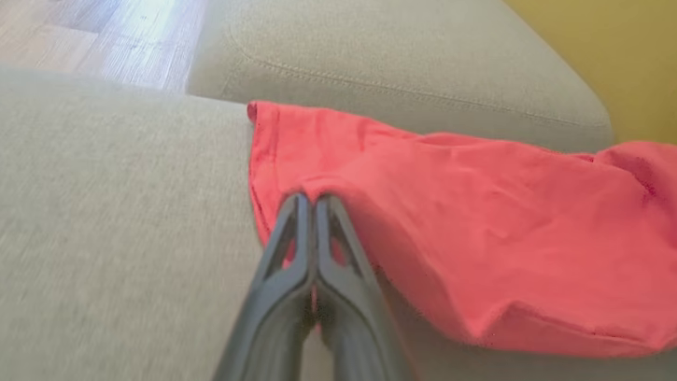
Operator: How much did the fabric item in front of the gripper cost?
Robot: Can't tell from the photo.
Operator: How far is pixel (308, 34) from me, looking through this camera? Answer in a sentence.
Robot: The picture puts pixel (308, 34) at a depth of 52.1 cm.
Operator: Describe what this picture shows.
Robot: A dark gripper with closed fingers is touching a red cloth that lies on a light grey upholstered surface, with a wood-look floor and a yellow area in the background.
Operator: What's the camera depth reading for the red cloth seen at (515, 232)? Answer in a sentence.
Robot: From the viewpoint of this photo, the red cloth seen at (515, 232) is 27.0 cm away.
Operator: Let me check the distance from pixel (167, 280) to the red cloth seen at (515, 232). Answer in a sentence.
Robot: The real-world distance between pixel (167, 280) and the red cloth seen at (515, 232) is approximately 19.2 cm.
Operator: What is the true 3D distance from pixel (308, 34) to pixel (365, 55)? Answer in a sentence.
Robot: The distance of pixel (308, 34) from pixel (365, 55) is about 7.1 cm.
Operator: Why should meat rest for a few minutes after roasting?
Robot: Resting lets the juices settle back into the meat so fewer run out when it's cut.
